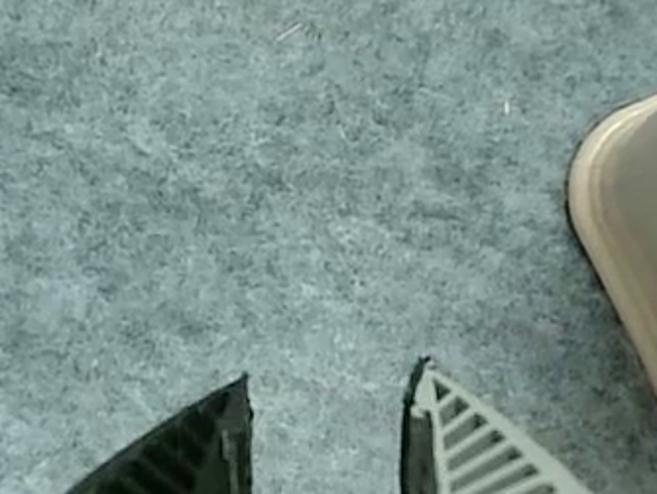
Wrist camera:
Can you tell how far the desk seen at 67,97 is from the camera?
1. 34.9 centimetres
2. 24.2 centimetres
3. 50.4 centimetres
4. 16.8 centimetres
4
Tell me the distance from the camera to pixel 113,199.
1. 10.8 centimetres
2. 16.5 centimetres
2
Given 35 centimetres, is pixel 459,374 nearer the camera than that?
1. Yes
2. No
1
Is it pixel 122,479 or pixel 2,225 that's closer to the camera?
1. pixel 2,225
2. pixel 122,479
2
Q: distance between pixel 498,367 and the desk seen at 67,97?
1. 9.5 centimetres
2. 6.7 centimetres
3. 13.5 centimetres
1
How much distance separates the camera from pixel 498,367?
1. 16.4 centimetres
2. 10.0 centimetres
1
